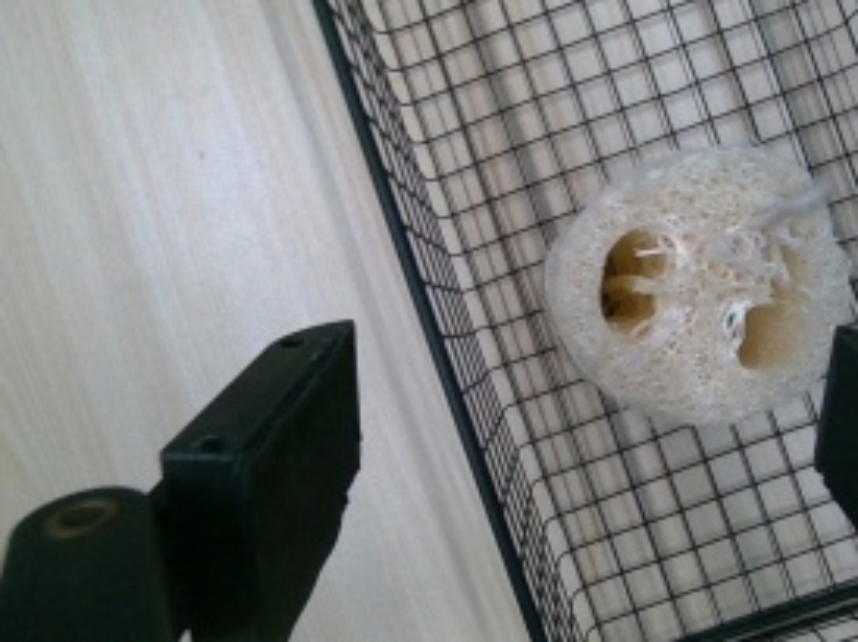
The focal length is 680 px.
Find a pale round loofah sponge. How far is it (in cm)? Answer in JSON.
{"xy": [696, 264], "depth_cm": 14.3}
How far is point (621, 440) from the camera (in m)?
0.23
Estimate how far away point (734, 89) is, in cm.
22.4
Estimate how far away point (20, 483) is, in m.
0.23
